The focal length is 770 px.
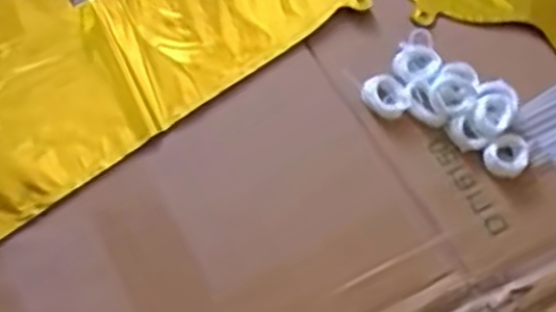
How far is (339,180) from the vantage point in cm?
46.1

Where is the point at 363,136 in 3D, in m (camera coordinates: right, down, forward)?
(0.050, -0.012, 0.477)

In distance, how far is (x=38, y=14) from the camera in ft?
1.545

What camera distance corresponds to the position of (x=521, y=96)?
1.665 feet

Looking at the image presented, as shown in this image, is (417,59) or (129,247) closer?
(129,247)

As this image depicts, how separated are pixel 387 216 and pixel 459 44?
0.446 feet

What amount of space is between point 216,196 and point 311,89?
0.094m

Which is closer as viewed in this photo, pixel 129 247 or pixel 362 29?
pixel 129 247

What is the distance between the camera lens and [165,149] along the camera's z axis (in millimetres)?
448

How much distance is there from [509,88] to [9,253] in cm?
31.3

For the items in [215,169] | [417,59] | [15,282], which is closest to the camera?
[15,282]

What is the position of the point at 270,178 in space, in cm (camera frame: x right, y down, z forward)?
(-0.5, 1.2, 45.4)

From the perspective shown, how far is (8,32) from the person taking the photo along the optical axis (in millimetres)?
461

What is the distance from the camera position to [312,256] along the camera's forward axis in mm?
435

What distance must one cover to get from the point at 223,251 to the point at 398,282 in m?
0.095

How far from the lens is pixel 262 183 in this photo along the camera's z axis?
452 millimetres

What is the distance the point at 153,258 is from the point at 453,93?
0.693 ft

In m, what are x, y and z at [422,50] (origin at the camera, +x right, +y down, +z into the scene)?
(0.091, -0.068, 0.508)

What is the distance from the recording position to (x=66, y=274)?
406 millimetres

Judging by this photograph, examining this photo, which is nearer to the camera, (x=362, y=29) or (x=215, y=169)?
(x=215, y=169)

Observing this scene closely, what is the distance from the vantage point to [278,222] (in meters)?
0.442

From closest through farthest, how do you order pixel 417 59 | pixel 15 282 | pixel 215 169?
pixel 15 282, pixel 215 169, pixel 417 59

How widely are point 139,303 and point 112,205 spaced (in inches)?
2.22
